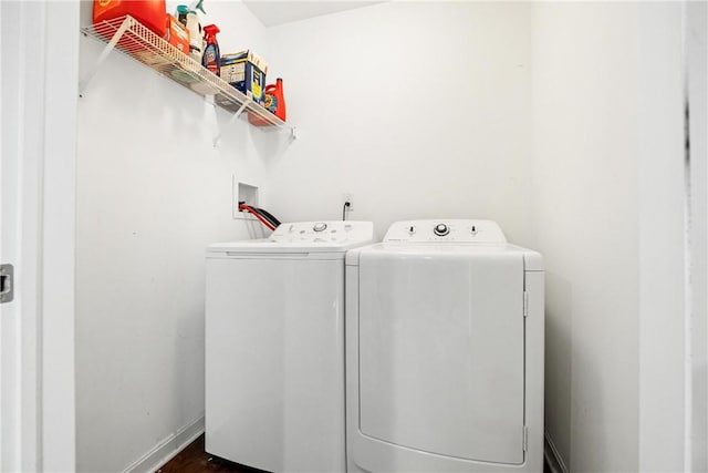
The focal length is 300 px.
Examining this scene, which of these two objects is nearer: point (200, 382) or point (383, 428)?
point (383, 428)

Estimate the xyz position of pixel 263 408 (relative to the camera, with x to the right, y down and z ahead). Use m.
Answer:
(-0.35, 0.66, 1.17)

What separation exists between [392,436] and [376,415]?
83 mm

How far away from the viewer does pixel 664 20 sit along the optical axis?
0.54 metres

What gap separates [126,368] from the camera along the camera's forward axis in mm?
1161

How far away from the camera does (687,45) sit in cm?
52

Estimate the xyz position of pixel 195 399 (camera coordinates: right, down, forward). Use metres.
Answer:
(-0.77, 0.79, 1.47)

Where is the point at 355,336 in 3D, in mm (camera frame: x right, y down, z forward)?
(6, 361, 1101)

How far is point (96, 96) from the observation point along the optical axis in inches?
41.1

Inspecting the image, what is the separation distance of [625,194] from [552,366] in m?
0.90

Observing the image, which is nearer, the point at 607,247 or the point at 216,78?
the point at 607,247

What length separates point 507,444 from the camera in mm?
960

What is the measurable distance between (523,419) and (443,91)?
165 cm

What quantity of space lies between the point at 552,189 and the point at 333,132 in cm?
127

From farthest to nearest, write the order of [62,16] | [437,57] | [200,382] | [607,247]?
[437,57] → [200,382] → [607,247] → [62,16]

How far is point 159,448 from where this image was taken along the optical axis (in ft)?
4.19

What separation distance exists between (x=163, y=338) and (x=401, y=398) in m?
1.03

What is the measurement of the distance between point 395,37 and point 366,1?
292 mm

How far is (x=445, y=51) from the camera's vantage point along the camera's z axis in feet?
5.86

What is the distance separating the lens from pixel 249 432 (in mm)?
1194

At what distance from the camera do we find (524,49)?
1677 millimetres

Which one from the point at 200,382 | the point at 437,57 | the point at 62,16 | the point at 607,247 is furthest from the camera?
the point at 437,57

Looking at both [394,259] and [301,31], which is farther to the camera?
[301,31]
